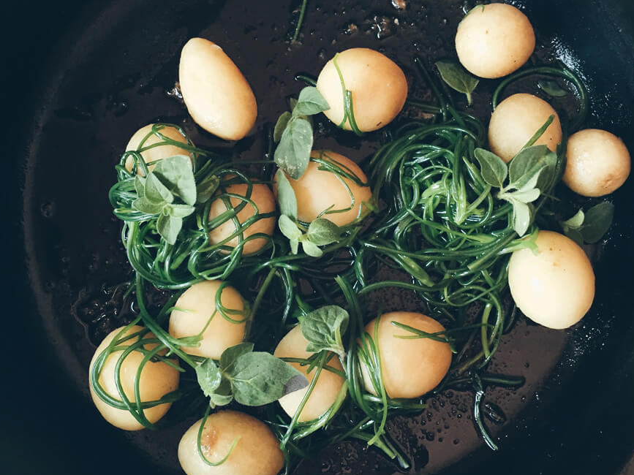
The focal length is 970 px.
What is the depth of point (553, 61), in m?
0.460
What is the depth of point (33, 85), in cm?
45.5
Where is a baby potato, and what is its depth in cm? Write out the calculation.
Position in the image: (129, 367)
Endpoints: (128, 327), (138, 430)
Apparent span = sqrt((138 - 128)^2 + (430 - 327)^2) = 103 px
Actual span: about 4.3 cm
Distance from the camera = focal length * actual span / apparent span = 970 * 4.3 / 103 = 40.5 cm
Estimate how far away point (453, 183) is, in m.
0.418
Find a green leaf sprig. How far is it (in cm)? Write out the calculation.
Position in the image: (247, 377)
Endpoints: (197, 377), (306, 377)
Apparent span = 306 - 197 = 109 px
Actual span: about 4.3 cm
Distance from the camera = focal length * actual span / apparent span = 970 * 4.3 / 109 = 38.3 cm
